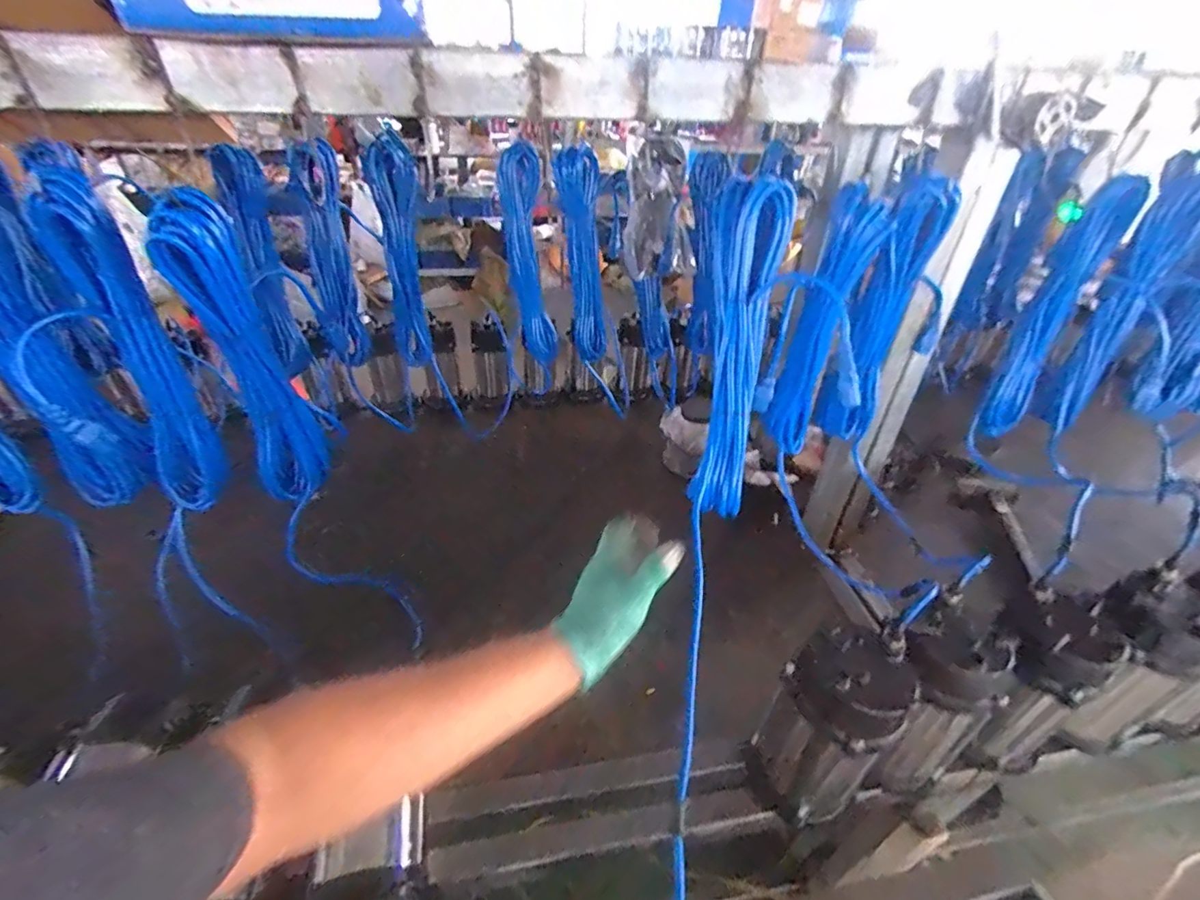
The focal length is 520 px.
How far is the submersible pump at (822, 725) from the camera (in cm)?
62.4
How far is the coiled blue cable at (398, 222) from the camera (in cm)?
88.5
